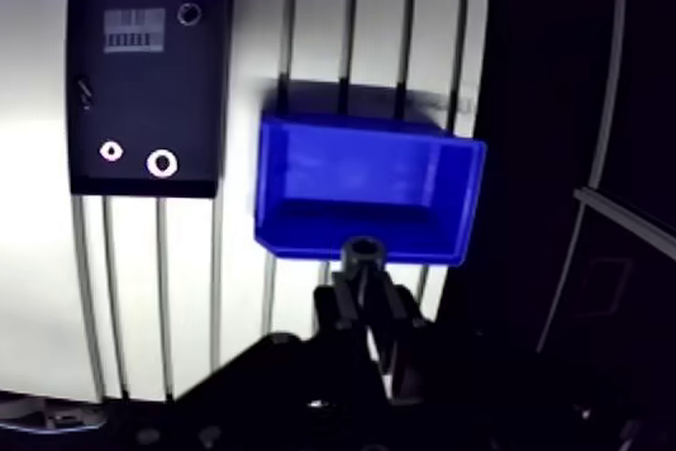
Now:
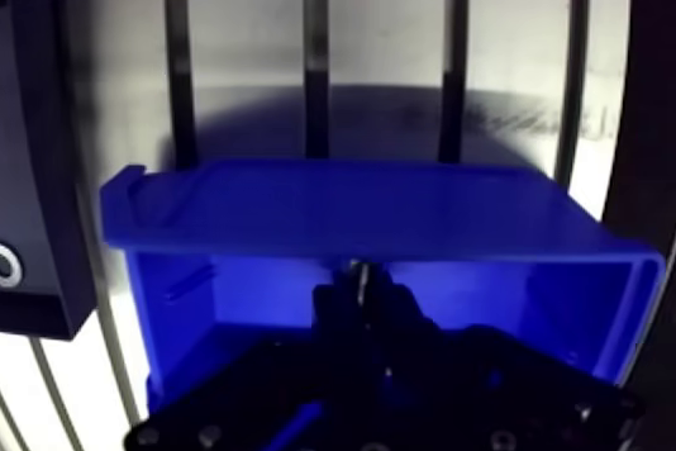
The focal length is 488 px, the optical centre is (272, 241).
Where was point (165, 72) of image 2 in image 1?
[276, 70]
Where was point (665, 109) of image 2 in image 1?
[559, 132]
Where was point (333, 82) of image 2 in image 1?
[351, 83]
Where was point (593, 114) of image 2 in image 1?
[463, 102]
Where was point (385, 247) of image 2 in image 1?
[385, 130]
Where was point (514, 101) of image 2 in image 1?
[427, 95]
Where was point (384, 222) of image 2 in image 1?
[382, 127]
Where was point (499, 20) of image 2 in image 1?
[422, 60]
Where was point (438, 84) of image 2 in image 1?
[394, 86]
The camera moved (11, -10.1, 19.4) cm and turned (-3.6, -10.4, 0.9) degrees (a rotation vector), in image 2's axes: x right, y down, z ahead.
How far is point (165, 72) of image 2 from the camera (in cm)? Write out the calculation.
In image 1: (276, 70)
Lens distortion: too large to triangulate
Depth by eye ≈ 17.0 cm
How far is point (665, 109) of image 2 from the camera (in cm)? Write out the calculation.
In image 1: (559, 132)
Lens distortion: too large to triangulate
Depth by eye ≈ 95.4 cm
